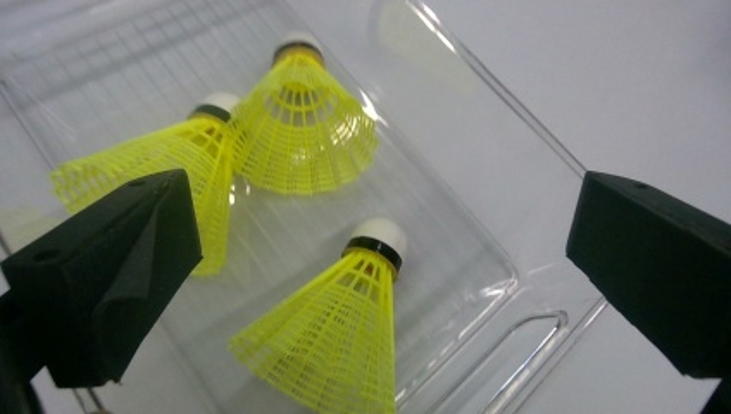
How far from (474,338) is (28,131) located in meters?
0.298

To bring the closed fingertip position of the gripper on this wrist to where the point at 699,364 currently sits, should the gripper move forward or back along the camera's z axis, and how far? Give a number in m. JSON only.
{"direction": "back", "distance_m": 0.041}

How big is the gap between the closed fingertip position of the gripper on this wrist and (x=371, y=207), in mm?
161

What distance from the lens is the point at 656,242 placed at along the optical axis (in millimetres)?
71

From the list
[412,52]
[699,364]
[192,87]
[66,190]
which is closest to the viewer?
[699,364]

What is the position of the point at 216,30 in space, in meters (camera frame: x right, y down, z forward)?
(-0.114, -0.135, 0.284)

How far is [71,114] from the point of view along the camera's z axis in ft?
0.704

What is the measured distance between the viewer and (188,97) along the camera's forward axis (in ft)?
0.799

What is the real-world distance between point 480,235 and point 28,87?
0.323m

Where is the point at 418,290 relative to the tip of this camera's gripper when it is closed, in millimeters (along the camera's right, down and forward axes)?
(30, 60, 143)

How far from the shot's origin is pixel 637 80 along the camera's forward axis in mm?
447

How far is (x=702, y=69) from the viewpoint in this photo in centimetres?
45.0

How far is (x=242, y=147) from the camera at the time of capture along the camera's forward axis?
0.234m

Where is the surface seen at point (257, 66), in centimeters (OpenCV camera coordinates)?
(-8.3, -10.8, 28.5)

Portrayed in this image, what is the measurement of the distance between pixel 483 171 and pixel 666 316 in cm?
31.0

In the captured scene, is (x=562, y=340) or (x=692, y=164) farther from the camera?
(x=692, y=164)

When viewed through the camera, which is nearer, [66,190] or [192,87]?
[66,190]

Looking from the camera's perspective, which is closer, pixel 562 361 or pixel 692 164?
pixel 562 361

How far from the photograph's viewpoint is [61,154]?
0.682 feet

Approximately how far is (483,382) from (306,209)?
159mm

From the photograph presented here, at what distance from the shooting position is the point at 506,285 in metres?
0.298

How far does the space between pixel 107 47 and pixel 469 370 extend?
1.005ft

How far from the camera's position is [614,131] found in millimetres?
422

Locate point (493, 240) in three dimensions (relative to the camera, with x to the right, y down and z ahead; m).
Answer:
(0.110, 0.028, 0.320)

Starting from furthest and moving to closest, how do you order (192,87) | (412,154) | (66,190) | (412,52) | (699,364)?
(412,52)
(412,154)
(192,87)
(66,190)
(699,364)

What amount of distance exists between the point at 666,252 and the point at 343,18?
38.9cm

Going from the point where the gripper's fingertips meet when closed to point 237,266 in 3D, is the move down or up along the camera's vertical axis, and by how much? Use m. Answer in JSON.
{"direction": "down", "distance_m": 0.039}
